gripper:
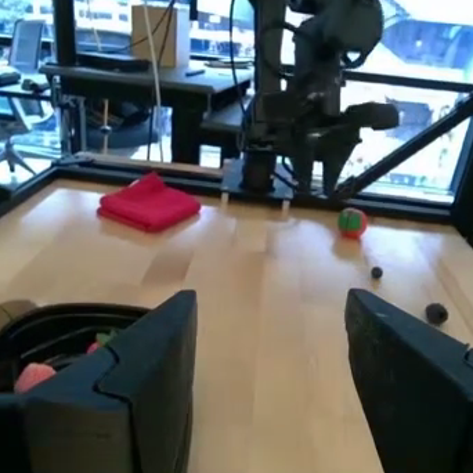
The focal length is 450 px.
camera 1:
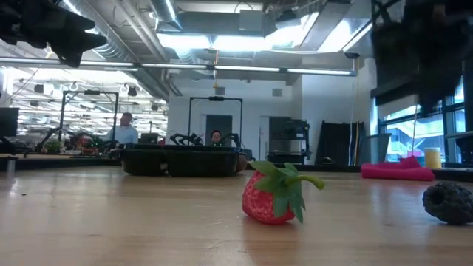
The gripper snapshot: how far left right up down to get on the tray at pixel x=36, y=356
left 17.6 cm / down 16.6 cm
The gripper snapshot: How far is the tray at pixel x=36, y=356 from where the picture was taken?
roughly 37.3 cm
